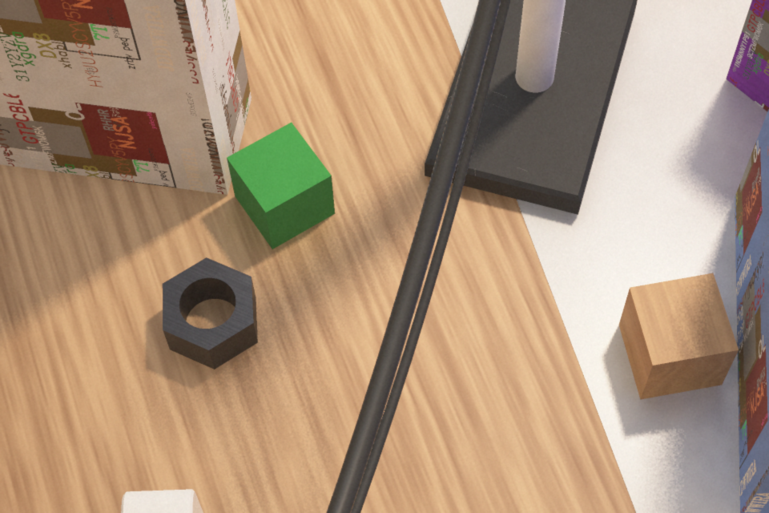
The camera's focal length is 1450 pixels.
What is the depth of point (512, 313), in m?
0.638
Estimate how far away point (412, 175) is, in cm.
67.2
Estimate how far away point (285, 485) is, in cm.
60.2
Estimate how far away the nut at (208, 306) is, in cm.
62.7
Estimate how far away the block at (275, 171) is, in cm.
66.0
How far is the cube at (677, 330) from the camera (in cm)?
64.0
